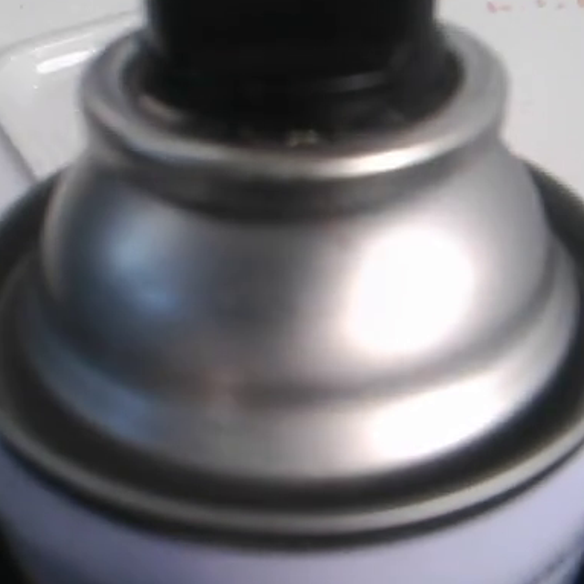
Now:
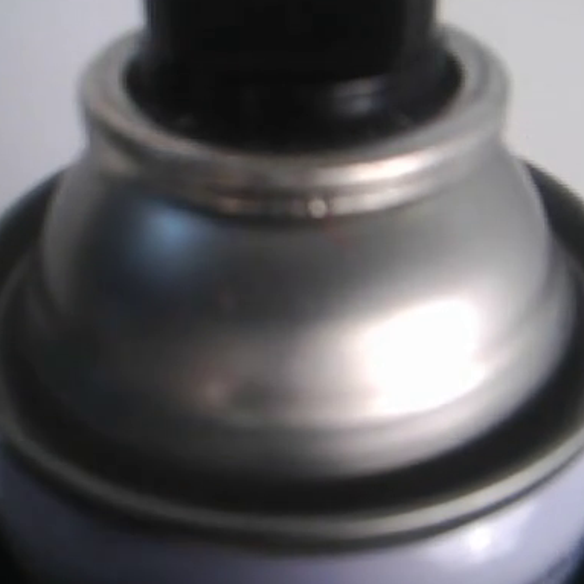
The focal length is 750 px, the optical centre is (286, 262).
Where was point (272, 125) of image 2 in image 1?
moved
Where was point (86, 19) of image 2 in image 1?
out of view
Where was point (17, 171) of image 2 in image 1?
out of view
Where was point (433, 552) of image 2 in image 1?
moved
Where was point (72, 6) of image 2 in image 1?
out of view
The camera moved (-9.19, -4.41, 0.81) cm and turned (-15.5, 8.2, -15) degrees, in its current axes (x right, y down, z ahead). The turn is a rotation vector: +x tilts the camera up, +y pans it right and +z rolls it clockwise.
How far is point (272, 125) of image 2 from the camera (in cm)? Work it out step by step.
Same point in image 1: it moved, so can't triangulate
Estimated depth: about 6.9 cm
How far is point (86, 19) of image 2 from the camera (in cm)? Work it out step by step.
Same point in image 1: out of view, so can't triangulate
Estimated depth: about 24.9 cm
